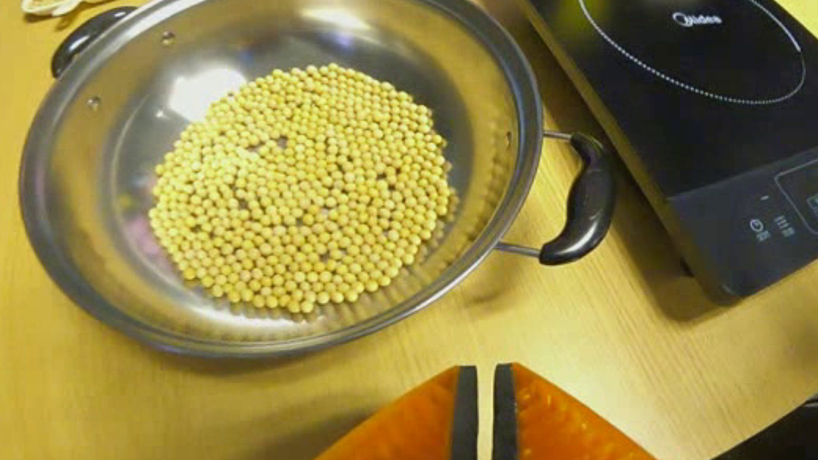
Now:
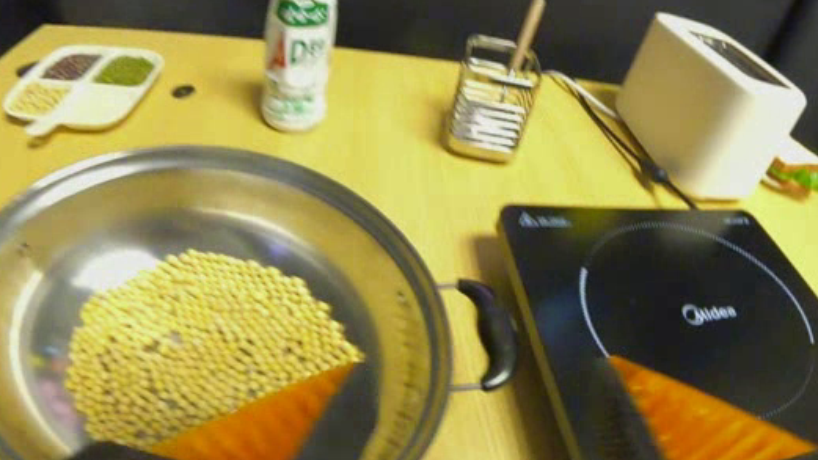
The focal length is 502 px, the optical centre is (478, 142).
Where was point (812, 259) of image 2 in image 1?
[787, 0]
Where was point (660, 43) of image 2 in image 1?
out of view
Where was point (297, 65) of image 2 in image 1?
out of view
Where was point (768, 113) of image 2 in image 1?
out of view
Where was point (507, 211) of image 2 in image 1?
out of view
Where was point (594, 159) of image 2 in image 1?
out of view
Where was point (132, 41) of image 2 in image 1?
out of view
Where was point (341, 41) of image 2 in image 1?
out of view
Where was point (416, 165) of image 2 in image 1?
out of view
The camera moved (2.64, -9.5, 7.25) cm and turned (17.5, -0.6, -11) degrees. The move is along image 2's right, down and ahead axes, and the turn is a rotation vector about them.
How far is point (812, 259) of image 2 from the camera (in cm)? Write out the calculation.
Match in image 1: (787, 0)
Lens distortion: too large to triangulate
Depth: about 44.6 cm
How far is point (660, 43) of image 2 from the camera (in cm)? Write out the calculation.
Match in image 1: out of view, so can't triangulate
Depth: about 58.3 cm
